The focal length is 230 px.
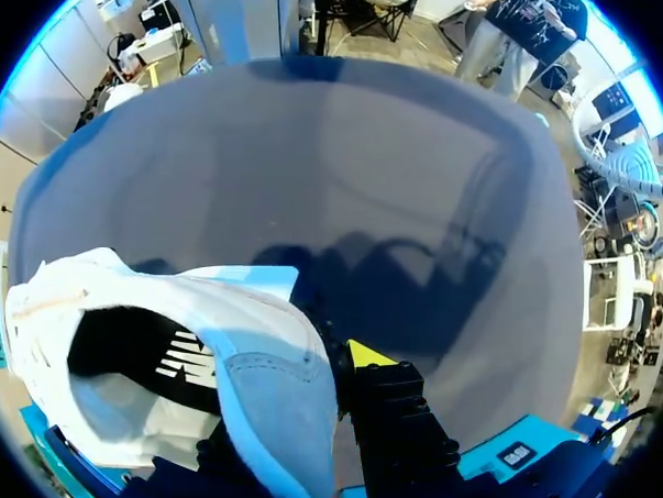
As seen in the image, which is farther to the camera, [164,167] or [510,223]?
[510,223]

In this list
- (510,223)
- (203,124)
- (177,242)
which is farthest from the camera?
(510,223)

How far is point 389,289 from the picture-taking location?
23.3 cm

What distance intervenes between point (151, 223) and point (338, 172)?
23.0cm

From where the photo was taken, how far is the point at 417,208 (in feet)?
0.82

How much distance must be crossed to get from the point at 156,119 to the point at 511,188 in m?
0.56

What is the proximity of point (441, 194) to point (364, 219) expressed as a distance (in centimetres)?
10.7

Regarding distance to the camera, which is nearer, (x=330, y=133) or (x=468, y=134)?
(x=330, y=133)

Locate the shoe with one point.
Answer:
(198, 368)

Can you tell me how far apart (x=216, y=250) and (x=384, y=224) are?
0.587 ft

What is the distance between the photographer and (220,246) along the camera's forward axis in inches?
8.71

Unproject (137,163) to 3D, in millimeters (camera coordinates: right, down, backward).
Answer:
(-267, -120, -222)

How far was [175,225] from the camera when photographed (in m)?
0.22

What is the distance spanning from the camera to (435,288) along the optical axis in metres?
0.24

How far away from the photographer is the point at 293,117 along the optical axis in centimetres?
25.1

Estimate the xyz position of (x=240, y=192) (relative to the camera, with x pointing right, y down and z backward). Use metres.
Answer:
(-0.098, -0.060, -0.231)

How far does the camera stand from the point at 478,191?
10.43 inches

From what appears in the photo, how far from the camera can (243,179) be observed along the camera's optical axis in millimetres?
234
